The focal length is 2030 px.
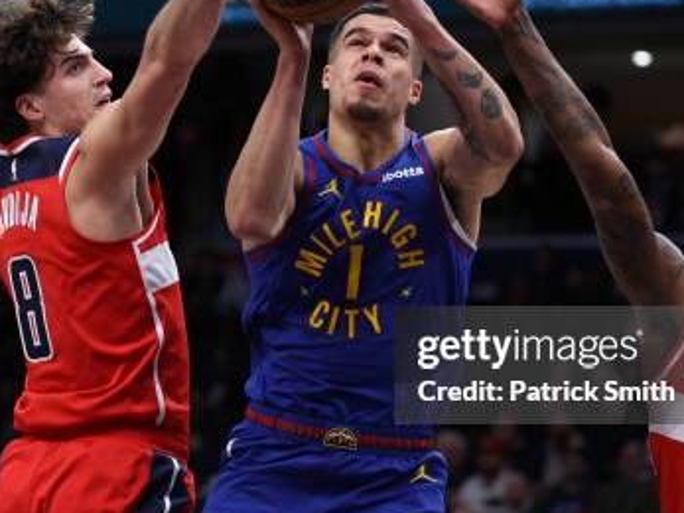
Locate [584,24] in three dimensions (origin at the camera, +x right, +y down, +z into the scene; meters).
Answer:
(1.90, -1.82, 16.00)

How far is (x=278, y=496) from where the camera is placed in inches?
239

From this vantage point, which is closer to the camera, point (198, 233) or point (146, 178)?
point (146, 178)

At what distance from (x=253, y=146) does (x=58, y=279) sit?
727 mm

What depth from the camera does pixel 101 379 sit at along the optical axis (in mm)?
5676

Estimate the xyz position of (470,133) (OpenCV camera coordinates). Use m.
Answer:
(0.38, -0.37, 6.09)

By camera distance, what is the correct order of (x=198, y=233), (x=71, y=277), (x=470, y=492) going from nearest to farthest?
1. (x=71, y=277)
2. (x=470, y=492)
3. (x=198, y=233)

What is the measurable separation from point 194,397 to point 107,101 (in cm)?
1106

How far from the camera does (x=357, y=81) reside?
244 inches

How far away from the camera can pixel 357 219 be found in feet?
20.2

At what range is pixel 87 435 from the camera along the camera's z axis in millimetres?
5669

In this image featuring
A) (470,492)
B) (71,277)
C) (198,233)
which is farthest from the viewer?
(198,233)

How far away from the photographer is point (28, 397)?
5.80m

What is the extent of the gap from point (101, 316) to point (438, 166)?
4.01 ft

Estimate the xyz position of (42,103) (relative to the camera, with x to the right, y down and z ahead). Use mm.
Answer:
(-881, -449, 5953)

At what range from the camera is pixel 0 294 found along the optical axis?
70.7 ft

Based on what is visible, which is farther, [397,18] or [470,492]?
[470,492]

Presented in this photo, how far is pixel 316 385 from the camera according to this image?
608cm

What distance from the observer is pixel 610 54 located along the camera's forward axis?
71.8 feet

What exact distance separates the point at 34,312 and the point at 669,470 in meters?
2.03

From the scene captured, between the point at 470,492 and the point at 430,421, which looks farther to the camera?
the point at 470,492

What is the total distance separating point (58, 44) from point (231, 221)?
74 centimetres

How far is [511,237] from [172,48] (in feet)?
49.1
